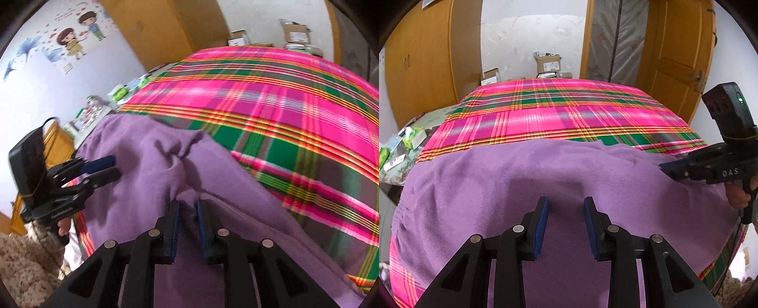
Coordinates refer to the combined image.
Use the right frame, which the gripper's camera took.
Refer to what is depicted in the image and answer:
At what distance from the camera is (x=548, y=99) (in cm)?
36.5

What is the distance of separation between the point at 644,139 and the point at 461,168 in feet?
1.030

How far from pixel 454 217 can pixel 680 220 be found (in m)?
0.251

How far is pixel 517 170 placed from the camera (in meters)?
0.143

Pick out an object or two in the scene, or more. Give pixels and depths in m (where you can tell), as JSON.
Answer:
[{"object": "purple garment", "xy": [544, 171], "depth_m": 0.149}, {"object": "wooden door", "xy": [677, 59]}, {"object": "wooden wardrobe", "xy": [421, 66]}]

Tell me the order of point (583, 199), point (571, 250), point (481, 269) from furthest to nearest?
point (583, 199) → point (571, 250) → point (481, 269)

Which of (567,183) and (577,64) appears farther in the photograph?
(577,64)

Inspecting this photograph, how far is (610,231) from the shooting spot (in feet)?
0.247

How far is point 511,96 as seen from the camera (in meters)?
0.374

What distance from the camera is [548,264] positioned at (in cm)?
9.9

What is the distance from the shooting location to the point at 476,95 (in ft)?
1.231

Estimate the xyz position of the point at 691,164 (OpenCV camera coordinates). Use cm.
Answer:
(14.6, 0.2, 12.7)

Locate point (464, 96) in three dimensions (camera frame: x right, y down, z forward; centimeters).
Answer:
(-75.5, -48.4, 78.2)

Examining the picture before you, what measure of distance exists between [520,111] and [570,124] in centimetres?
12.0

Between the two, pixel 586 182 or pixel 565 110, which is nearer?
pixel 586 182

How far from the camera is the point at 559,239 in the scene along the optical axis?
0.113m

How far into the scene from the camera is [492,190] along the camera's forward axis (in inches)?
5.05

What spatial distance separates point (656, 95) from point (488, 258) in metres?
1.723
